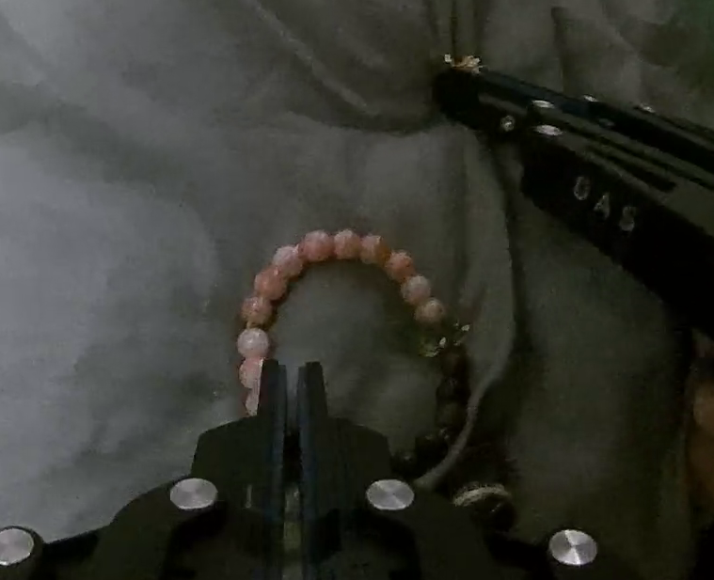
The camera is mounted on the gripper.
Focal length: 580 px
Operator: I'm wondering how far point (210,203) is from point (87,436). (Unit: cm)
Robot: 6.1
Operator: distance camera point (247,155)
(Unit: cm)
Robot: 14.0
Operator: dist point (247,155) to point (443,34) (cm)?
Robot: 8.3
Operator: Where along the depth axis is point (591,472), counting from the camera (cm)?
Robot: 14.2
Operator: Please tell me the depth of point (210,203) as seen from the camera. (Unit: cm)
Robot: 13.4
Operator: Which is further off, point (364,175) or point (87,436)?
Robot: point (364,175)
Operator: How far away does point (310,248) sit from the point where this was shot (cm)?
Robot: 14.1
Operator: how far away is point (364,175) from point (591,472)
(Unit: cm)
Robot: 10.1
